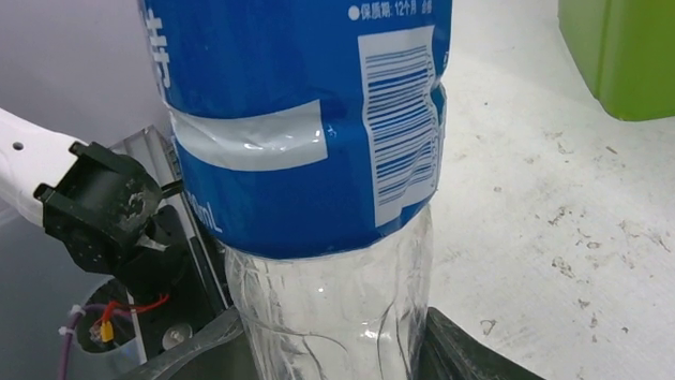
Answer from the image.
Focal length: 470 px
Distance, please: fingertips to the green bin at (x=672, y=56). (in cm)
40.1 centimetres
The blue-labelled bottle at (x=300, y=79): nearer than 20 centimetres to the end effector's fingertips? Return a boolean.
True
